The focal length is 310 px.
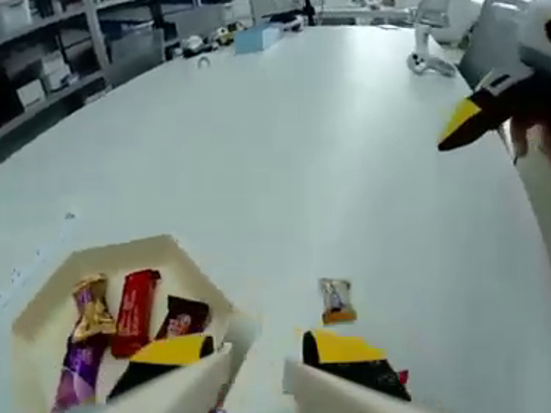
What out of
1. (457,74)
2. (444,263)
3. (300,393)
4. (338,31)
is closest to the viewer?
(300,393)

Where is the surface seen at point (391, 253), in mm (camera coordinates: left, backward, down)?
(-107, -270, 44)

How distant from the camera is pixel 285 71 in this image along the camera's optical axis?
79.3cm

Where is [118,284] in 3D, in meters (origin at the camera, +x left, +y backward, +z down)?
(0.151, -0.267, 0.077)

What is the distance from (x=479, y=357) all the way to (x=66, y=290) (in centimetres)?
37.4

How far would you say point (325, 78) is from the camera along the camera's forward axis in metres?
0.700

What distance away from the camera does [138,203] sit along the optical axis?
1.253 ft

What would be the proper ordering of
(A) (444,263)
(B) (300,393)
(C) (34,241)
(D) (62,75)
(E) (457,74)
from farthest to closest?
(D) (62,75) → (E) (457,74) → (C) (34,241) → (A) (444,263) → (B) (300,393)

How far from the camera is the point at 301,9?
1809 mm

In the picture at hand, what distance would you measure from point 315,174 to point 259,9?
16.507 ft

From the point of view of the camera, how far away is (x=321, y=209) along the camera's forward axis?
33.0 centimetres

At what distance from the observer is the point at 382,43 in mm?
1042

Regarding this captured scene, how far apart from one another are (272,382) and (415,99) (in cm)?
56.6

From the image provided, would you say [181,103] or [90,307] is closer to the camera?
[90,307]

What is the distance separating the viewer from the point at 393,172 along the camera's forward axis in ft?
1.207

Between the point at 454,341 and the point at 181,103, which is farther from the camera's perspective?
the point at 181,103

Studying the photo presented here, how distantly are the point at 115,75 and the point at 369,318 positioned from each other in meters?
2.379

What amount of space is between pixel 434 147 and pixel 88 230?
0.490m

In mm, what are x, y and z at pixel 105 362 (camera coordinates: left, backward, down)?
(136, -202, 130)

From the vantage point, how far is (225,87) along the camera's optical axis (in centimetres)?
74.4

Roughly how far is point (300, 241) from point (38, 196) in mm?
479

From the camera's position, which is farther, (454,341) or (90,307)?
(90,307)

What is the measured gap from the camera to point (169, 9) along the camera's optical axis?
116.84 inches
